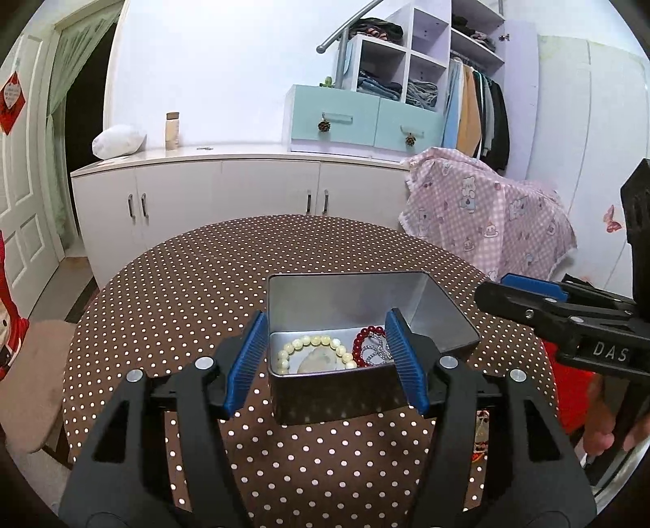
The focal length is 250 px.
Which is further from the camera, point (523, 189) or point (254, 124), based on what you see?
point (254, 124)

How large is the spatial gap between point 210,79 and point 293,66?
1.481ft

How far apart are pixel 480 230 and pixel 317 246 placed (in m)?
0.65

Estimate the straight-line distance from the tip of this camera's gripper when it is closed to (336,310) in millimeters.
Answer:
89

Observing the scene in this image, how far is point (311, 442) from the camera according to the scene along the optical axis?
13.1 centimetres

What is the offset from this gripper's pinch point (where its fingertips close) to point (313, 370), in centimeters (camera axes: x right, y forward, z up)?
(-1.0, 4.9, -5.8)

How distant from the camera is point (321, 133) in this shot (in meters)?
0.95

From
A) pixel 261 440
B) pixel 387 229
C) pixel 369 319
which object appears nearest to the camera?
pixel 261 440

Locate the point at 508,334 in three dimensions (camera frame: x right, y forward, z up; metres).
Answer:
(0.218, 0.231, -0.100)

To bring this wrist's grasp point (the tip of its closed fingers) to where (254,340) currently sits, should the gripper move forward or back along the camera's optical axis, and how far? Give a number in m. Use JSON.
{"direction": "back", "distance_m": 0.035}

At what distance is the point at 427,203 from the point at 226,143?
41.60 inches

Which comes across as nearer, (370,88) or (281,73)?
(370,88)

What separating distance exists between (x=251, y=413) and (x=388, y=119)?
3.750ft

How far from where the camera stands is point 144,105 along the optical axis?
93.6cm

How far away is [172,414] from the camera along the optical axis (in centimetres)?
12.5

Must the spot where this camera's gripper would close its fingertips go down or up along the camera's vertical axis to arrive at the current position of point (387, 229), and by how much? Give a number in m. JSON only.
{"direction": "up", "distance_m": 0.077}

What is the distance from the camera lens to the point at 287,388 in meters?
0.12

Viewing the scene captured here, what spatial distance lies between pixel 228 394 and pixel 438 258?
390mm

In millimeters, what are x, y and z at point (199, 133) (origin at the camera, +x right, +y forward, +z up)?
(-680, 1115, 633)

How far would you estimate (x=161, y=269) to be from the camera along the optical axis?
0.28m

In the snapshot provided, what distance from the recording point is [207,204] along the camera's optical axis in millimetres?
879

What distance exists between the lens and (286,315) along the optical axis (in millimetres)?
208

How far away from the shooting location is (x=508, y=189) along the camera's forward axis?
2.108 feet

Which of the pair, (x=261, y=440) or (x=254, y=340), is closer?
(x=254, y=340)

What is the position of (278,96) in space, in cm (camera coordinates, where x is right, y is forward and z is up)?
(-25.4, 112.9, 81.9)

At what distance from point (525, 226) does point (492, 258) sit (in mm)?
247

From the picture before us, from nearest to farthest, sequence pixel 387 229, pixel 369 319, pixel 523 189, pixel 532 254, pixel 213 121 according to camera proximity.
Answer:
1. pixel 369 319
2. pixel 387 229
3. pixel 523 189
4. pixel 532 254
5. pixel 213 121
